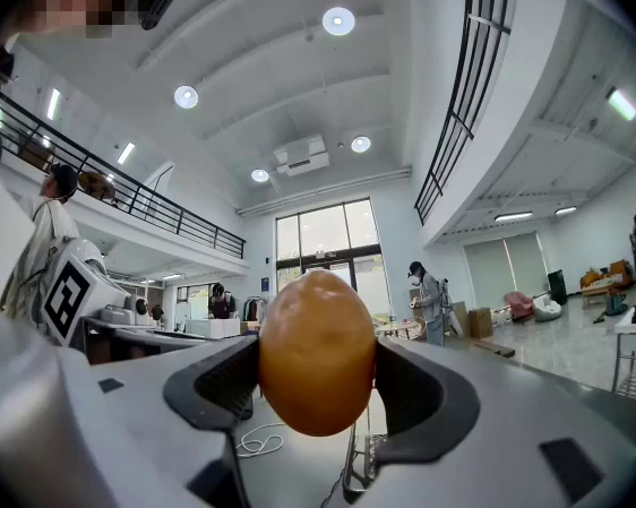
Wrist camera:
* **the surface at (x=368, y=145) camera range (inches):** 148.1
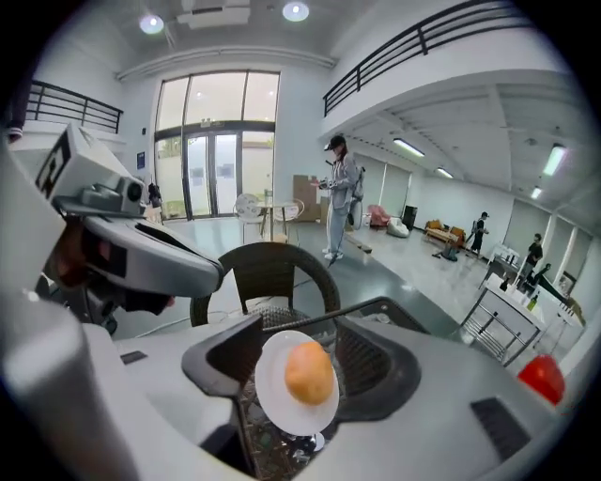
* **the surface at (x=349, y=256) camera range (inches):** 81.9
